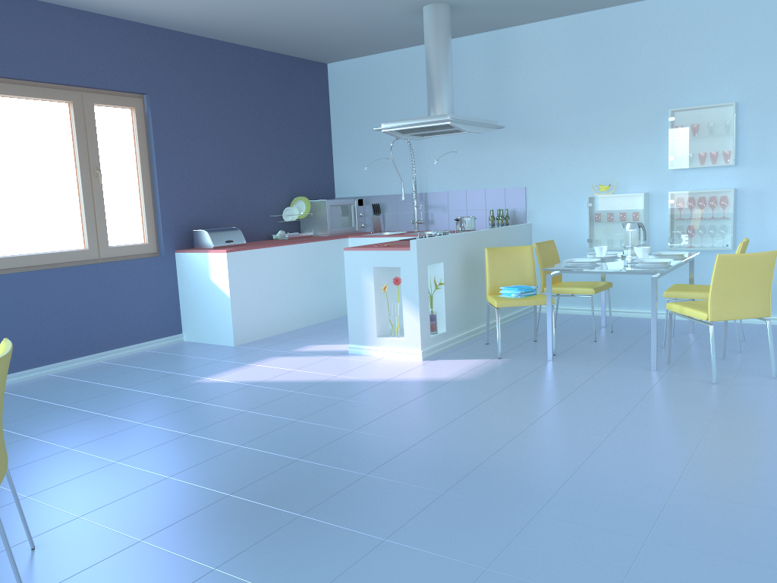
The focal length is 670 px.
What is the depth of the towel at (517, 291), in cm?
458.6
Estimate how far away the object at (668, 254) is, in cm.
460.5
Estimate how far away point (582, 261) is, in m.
4.429
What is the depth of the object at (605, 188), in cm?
552.0
